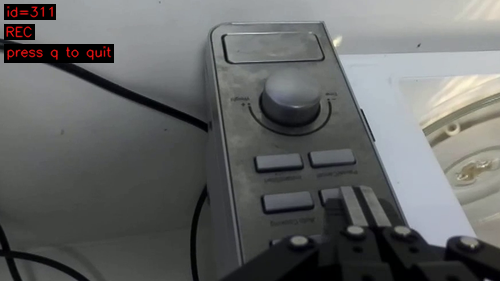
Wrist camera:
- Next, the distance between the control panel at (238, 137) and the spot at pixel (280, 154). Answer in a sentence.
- The spot at pixel (280, 154) lies at a distance from the control panel at (238, 137) of about 2.3 centimetres.
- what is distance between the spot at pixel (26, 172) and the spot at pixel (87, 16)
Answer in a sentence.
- The distance of the spot at pixel (26, 172) from the spot at pixel (87, 16) is about 18.0 centimetres.
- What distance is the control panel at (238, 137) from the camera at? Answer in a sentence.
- The depth of the control panel at (238, 137) is 19.8 centimetres.
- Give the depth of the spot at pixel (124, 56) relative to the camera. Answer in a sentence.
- The spot at pixel (124, 56) has a depth from the camera of 28.2 centimetres.
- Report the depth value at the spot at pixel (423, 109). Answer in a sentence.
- The camera depth at the spot at pixel (423, 109) is 30.5 centimetres.
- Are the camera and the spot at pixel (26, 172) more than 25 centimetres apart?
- yep
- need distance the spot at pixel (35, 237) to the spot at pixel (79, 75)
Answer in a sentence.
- A string stretched from the spot at pixel (35, 237) to the spot at pixel (79, 75) would measure 25.4 centimetres.
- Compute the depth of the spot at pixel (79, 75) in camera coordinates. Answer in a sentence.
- As far as I can tell, the spot at pixel (79, 75) is 28.7 centimetres from the camera.
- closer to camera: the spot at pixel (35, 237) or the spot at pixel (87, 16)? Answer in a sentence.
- Of the spot at pixel (35, 237) and the spot at pixel (87, 16), nearest the camera position is the spot at pixel (87, 16).
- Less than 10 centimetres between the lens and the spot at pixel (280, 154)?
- nope
